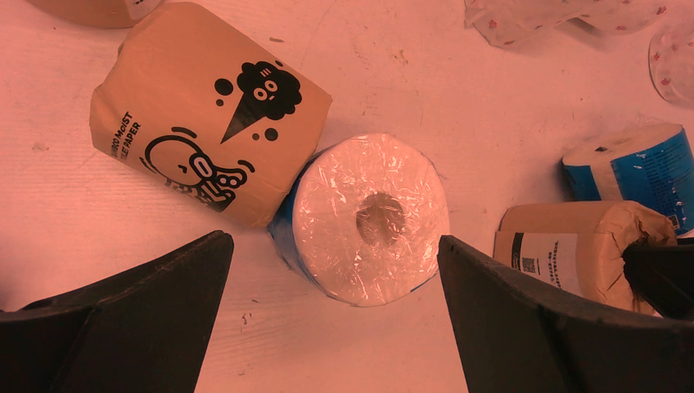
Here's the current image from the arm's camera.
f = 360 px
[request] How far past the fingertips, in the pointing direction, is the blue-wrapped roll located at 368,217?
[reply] 5.1cm
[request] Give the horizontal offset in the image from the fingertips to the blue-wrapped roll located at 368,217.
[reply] Right: 1.9cm
